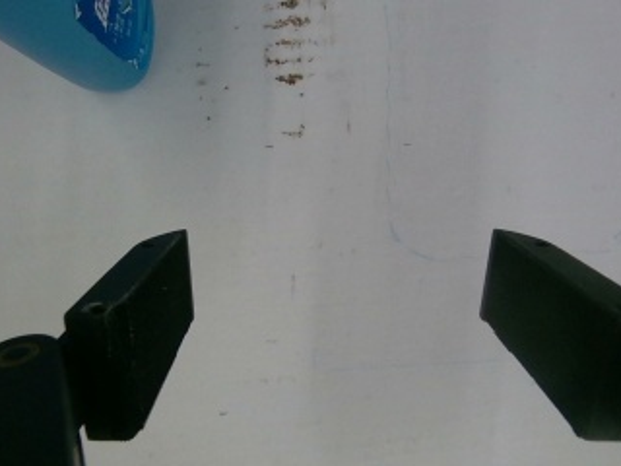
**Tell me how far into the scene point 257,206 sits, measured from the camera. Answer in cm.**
about 27.0 cm

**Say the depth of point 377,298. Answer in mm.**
about 283 mm

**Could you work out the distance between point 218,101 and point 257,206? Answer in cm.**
about 7.0 cm

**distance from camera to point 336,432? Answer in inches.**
about 11.4 in

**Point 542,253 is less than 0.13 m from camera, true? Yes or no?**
yes

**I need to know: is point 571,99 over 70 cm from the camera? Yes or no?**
no

